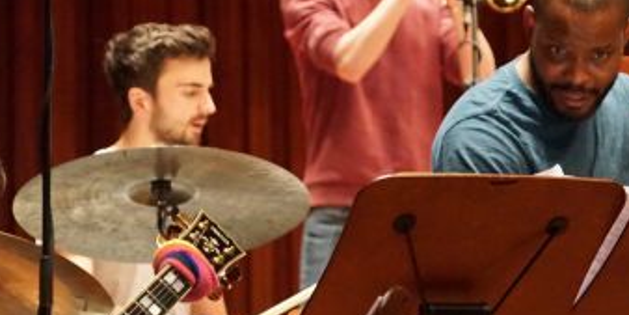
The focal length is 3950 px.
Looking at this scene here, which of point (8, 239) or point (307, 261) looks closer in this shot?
point (8, 239)

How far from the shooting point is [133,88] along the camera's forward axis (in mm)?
12500

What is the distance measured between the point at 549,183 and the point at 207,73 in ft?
18.2

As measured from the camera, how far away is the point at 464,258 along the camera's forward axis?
23.3ft

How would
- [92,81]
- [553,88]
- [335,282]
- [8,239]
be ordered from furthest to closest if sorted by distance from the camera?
[92,81]
[8,239]
[553,88]
[335,282]

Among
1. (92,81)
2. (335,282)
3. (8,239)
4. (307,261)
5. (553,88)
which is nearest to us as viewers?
(335,282)

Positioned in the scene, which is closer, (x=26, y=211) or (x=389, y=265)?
(x=389, y=265)

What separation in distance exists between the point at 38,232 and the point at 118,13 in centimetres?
447

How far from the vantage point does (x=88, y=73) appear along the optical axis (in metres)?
15.5

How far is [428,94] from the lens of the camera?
12774mm

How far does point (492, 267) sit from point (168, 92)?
5324mm

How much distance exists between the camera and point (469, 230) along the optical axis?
23.0ft

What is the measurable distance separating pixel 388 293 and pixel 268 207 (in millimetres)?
4480

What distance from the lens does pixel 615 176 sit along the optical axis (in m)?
8.63

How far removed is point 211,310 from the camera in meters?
12.1

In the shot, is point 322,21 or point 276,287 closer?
point 322,21

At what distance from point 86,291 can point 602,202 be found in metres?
3.32

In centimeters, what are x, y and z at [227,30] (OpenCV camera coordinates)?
(-35, -51, 1584)

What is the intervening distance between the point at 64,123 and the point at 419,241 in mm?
8490

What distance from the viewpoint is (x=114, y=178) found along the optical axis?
1069 cm

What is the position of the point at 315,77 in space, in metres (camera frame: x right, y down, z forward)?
(0.00, -0.25, 12.54)

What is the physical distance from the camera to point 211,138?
52.1ft

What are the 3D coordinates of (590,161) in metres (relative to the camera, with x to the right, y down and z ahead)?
(0.60, 0.01, 8.54)
